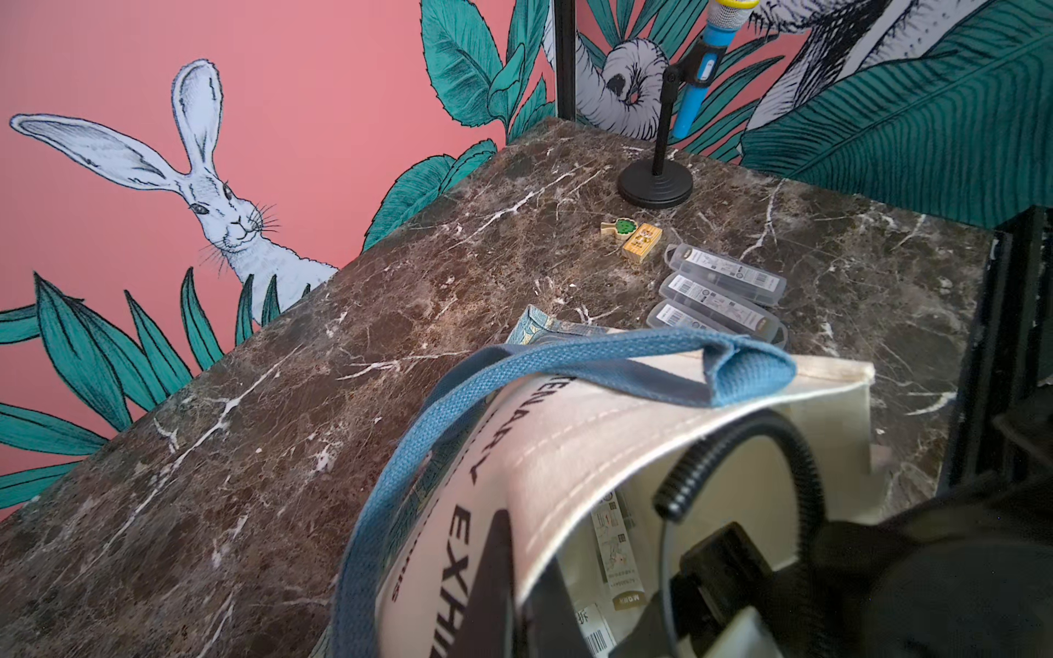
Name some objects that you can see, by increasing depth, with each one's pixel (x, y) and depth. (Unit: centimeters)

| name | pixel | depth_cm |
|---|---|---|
| clear plastic case | [740, 315] | 43.0 |
| clear plastic case | [667, 313] | 45.3 |
| clear plastic case | [761, 287] | 45.7 |
| blue and yellow microphone | [700, 67] | 48.0 |
| small yellow box | [639, 245] | 53.3 |
| black microphone stand | [657, 182] | 60.1 |

